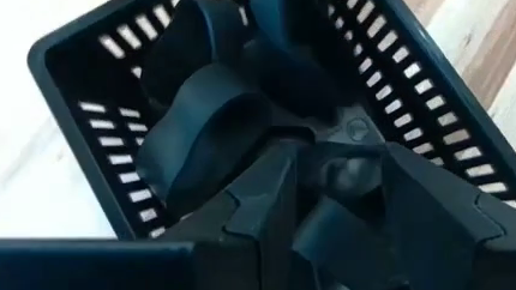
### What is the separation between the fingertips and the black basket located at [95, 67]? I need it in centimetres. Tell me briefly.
9.0 cm from the fingertips.

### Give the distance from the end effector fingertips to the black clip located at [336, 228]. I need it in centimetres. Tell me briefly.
Around 2.4 cm, I'd say.

